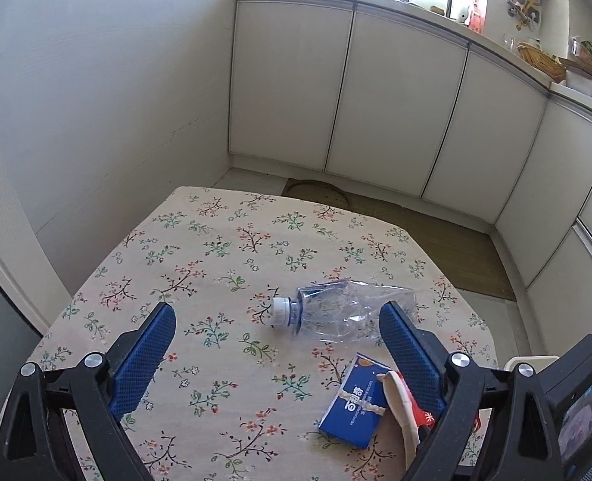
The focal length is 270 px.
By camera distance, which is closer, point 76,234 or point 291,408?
point 291,408

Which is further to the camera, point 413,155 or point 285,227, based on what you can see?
point 413,155

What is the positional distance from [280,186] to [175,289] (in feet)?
2.52

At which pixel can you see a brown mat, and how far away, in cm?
(443, 245), 89.6 cm

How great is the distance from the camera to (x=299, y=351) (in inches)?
10.98

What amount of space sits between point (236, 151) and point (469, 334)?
3.228ft

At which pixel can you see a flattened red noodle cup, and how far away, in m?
(404, 409), 0.191 m

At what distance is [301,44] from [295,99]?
199 mm

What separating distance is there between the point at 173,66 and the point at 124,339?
0.67 m

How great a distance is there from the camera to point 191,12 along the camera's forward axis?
456 millimetres

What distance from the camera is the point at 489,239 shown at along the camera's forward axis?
979 millimetres

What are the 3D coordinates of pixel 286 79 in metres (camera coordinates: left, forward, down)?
(0.025, 0.780, -0.544)

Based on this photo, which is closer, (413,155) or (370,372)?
(370,372)

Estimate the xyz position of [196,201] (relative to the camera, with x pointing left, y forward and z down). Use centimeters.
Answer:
(17.7, 44.9, -7.0)

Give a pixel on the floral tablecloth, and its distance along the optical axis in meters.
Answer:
[210,262], 0.346 meters

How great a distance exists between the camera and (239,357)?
0.26 m

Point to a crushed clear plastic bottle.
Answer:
(335, 314)

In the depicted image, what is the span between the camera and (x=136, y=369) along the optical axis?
6.8 cm

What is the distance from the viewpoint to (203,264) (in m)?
0.34

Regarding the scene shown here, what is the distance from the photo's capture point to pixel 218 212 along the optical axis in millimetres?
428

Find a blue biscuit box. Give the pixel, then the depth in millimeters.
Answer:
[354,400], 225 millimeters

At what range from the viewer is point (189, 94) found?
2.035 ft
